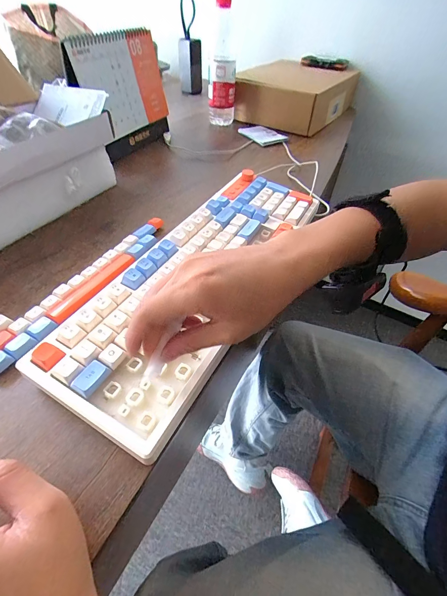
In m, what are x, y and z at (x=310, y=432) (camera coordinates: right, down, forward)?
(0.288, 0.448, 0.952)

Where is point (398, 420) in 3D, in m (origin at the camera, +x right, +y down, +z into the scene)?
(0.248, 0.173, 0.406)

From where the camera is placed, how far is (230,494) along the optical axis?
833 mm

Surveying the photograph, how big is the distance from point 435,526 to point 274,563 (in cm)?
18.4

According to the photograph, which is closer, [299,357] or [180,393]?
[180,393]

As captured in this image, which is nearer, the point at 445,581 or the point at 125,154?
the point at 445,581

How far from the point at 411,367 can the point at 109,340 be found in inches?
17.87

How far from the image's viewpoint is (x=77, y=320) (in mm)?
253

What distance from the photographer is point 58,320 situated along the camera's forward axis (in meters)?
0.29

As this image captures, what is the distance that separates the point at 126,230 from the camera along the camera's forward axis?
0.41 m

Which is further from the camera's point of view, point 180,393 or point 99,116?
point 99,116

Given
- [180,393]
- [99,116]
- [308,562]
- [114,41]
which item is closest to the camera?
[180,393]

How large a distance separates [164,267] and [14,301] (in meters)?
0.17

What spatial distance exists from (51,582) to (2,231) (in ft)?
1.17

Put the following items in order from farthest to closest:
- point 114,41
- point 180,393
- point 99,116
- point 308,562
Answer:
1. point 114,41
2. point 99,116
3. point 308,562
4. point 180,393

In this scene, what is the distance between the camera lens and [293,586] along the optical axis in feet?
1.02

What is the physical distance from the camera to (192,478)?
0.86m

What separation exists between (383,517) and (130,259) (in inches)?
17.08

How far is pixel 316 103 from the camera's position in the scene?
0.75 meters

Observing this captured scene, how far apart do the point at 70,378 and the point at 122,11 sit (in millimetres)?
1390

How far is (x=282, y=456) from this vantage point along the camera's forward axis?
875 mm

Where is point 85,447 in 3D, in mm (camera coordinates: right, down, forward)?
(-107, 115, 222)

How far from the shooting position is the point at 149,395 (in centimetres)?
23.4
